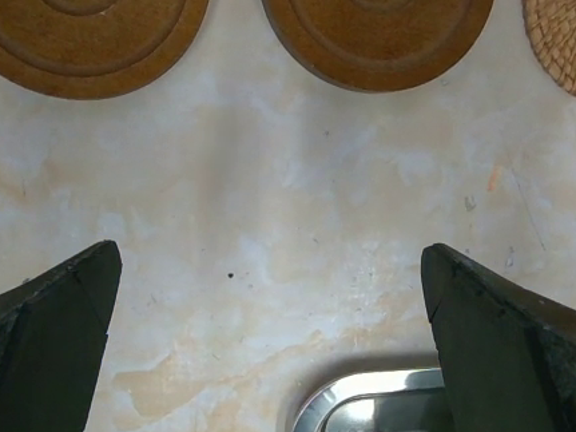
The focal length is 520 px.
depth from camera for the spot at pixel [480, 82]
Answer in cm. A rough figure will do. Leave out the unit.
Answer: 25
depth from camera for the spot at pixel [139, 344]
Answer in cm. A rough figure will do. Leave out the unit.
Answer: 24
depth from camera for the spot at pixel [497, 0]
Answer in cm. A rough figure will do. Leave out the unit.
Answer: 25
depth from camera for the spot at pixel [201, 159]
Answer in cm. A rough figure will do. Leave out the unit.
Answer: 23
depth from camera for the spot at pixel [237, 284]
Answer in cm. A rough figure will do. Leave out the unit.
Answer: 25
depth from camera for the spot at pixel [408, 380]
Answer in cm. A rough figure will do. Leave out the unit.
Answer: 26
